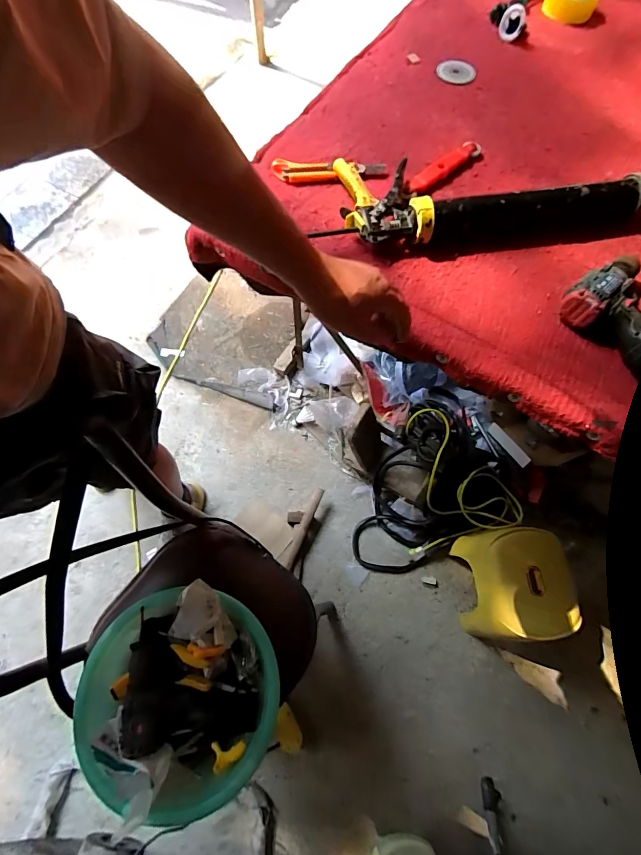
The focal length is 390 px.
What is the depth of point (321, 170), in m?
0.663
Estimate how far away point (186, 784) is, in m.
0.558
